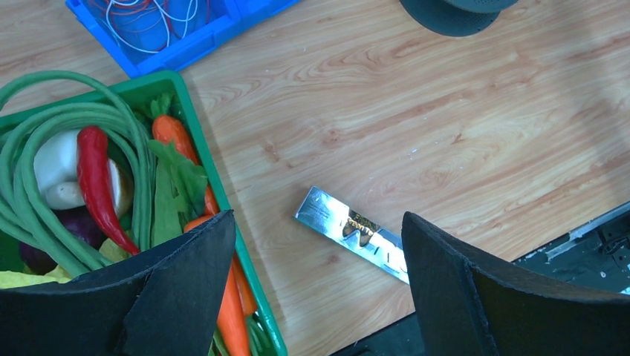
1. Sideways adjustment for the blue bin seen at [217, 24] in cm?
left by 12.7
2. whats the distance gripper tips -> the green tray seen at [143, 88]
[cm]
32.6
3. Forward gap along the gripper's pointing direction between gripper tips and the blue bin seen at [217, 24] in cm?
31.5
